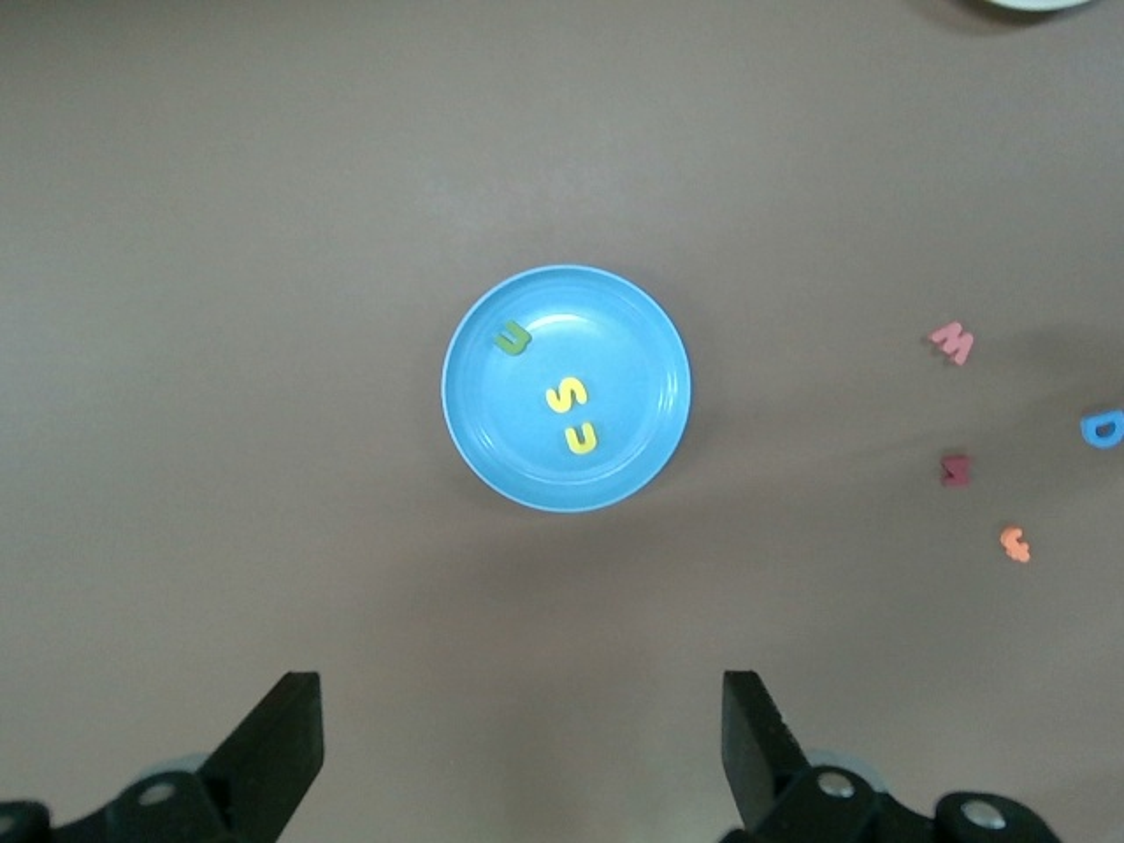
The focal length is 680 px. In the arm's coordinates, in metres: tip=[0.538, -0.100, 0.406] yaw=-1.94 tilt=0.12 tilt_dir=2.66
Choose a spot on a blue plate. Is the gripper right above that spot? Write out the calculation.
Blue plate: pixel (568, 373)
Spot straight below the gripper: (561, 403)
Gap right in the picture: about 0.006 m
Gap up in the picture: about 0.025 m
Picture right, in the arm's axes = (cos(yaw), sin(yaw)) = (cos(-1.94), sin(-1.94)) = (-0.361, -0.933)
Picture up, in the arm's axes = (-sin(yaw), cos(yaw)) = (0.933, -0.361)
Move = gap right * picture right + gap up * picture up = 0.006 * (-0.361, -0.933) + 0.025 * (0.933, -0.361) = (0.021, -0.015) m
Target = tip + move = (0.538, -0.100) + (0.021, -0.015) = (0.559, -0.115) m
Length of the move = sqrt(0.021^2 + (-0.015)^2) = 0.026 m
Lined up (within 0.02 m)? 0.026 >= 0.02, so no
